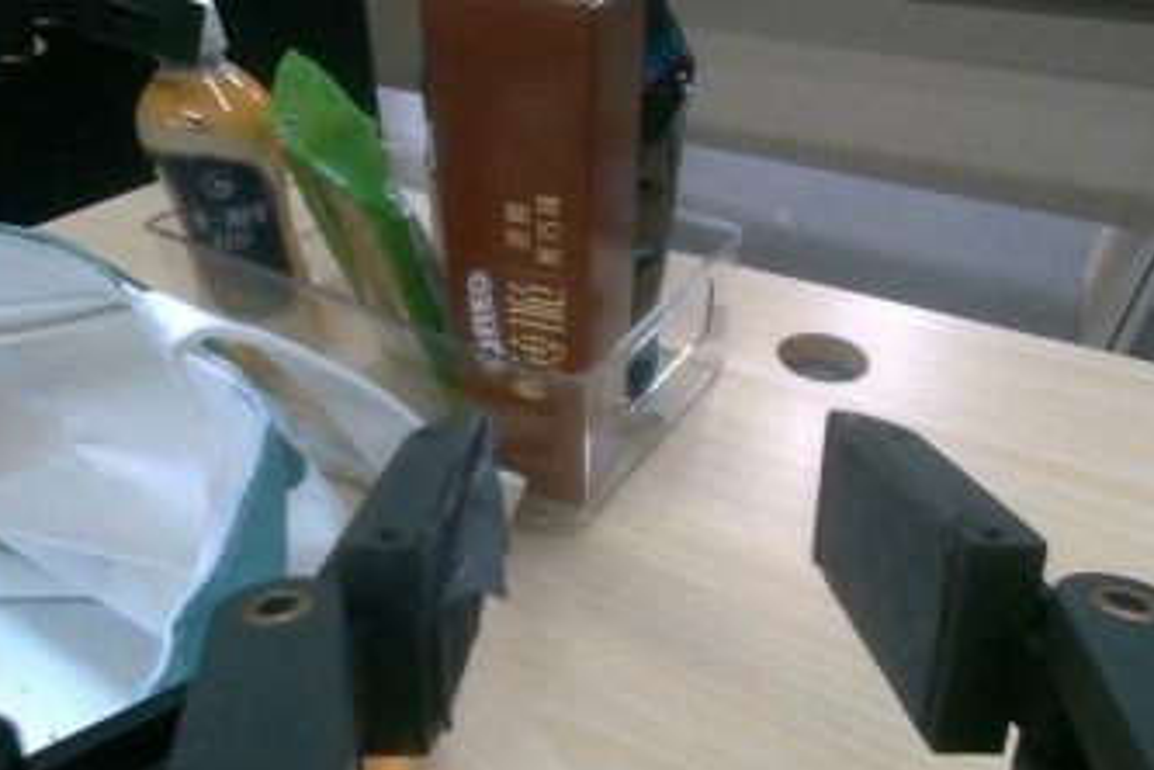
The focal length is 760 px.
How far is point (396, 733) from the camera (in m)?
0.07
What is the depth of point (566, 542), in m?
0.30
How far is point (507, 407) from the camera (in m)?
0.29
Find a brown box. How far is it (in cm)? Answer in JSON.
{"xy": [531, 60], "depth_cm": 21.2}
